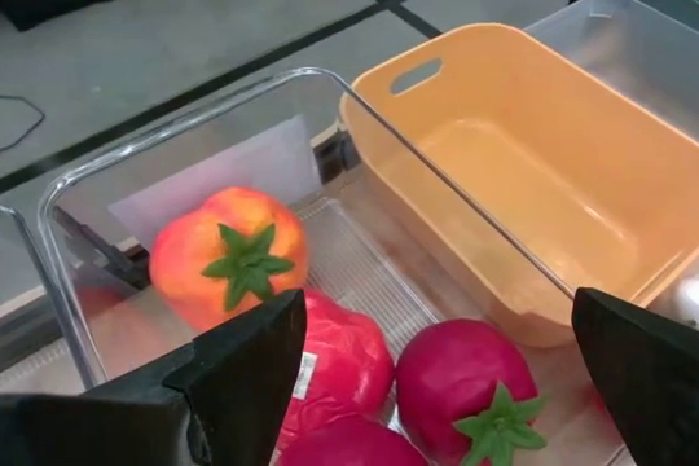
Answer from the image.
tcp to the orange-yellow tomato at (229, 253) along the approach axis, how far
9.2 centimeters

Lateral offset, tool tip to the orange-yellow tomato at (229, 253)?
Left: 9.4 centimeters

